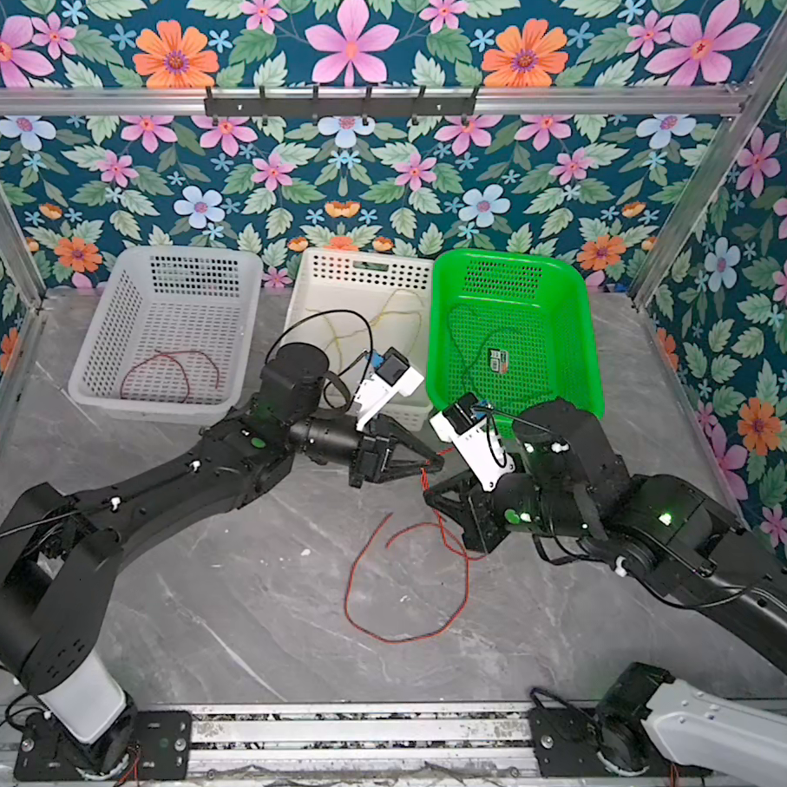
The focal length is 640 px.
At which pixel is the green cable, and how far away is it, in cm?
(466, 363), 110.5 cm
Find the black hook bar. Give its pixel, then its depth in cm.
(262, 107), 93.4 cm
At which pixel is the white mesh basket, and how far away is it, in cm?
(173, 330), 115.6 cm
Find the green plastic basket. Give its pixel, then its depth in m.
(515, 331), 1.158 m
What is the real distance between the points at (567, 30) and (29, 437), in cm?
101.3
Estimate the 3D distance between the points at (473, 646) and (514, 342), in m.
0.531
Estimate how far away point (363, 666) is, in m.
0.810
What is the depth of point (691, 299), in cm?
111.3
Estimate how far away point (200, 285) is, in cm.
118.2
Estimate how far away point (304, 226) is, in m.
1.145
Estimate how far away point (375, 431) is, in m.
0.666
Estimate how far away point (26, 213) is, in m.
1.126
